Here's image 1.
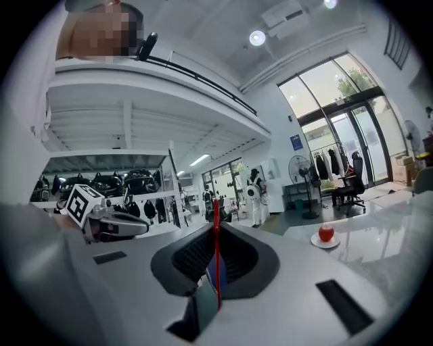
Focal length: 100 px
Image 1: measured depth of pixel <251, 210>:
11 feet
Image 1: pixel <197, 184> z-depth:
18 feet
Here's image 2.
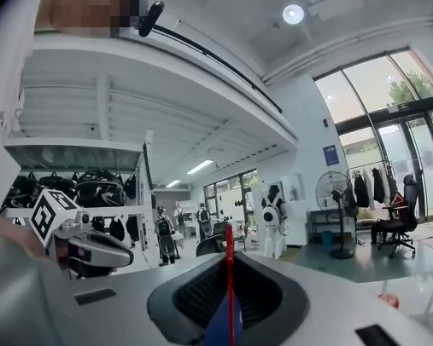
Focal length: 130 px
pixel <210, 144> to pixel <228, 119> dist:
2 feet
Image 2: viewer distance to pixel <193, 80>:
4 feet
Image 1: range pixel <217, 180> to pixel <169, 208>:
9 feet
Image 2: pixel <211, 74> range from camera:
5 feet
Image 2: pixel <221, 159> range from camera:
13 feet
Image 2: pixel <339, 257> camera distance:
4 feet
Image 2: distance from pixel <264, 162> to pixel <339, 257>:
10 feet
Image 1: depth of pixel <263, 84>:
10 feet
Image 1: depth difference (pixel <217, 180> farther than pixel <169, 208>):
6 feet
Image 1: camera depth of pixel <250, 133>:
8 feet
